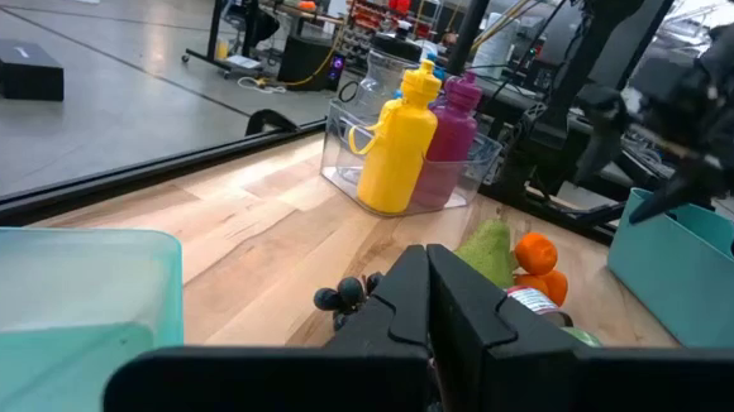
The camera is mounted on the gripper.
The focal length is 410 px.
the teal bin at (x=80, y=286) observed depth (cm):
24.7
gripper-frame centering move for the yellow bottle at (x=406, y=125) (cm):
right: 0.9 and down: 4.2
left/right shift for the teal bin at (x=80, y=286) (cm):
left: 19.9
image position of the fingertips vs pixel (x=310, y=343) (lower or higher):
higher
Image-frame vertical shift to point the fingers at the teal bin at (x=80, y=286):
down
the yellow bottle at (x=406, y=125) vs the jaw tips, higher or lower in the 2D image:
higher
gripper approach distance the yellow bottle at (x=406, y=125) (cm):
39.0
